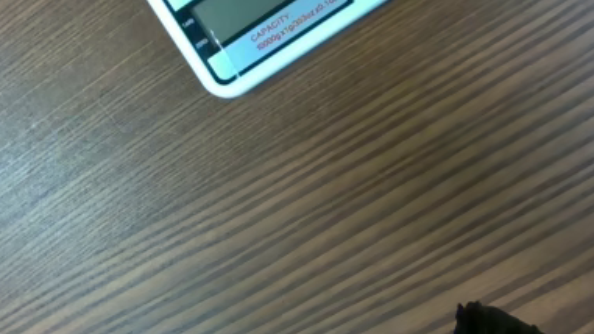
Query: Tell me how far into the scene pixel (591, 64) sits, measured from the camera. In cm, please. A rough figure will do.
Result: approx. 24 centimetres
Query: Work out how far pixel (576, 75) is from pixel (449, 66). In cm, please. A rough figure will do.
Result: approx. 5 centimetres
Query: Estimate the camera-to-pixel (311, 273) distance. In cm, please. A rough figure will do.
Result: approx. 24 centimetres
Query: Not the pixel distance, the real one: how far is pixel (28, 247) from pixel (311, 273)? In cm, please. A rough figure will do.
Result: approx. 14 centimetres
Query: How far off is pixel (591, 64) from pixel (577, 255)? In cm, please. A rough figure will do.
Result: approx. 8 centimetres
